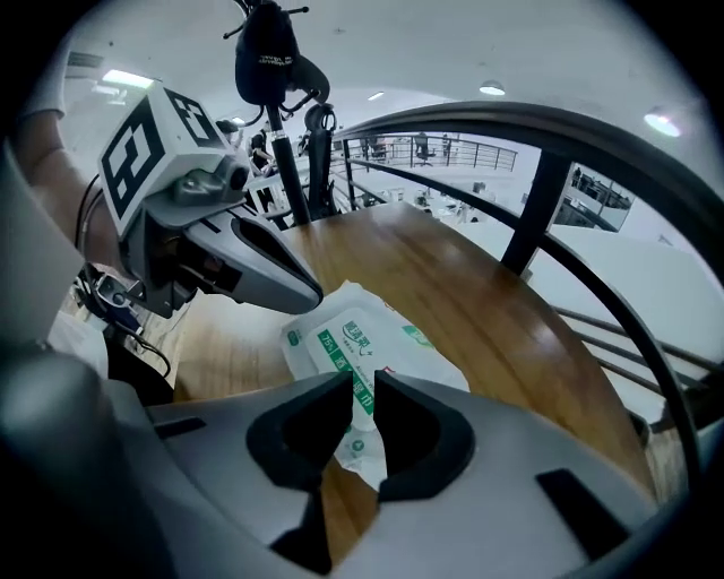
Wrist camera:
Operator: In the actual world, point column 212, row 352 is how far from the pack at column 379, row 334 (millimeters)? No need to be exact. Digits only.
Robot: 255
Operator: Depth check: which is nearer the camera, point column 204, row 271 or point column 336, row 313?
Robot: point column 204, row 271
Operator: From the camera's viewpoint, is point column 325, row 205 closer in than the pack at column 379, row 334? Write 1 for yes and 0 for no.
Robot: 0
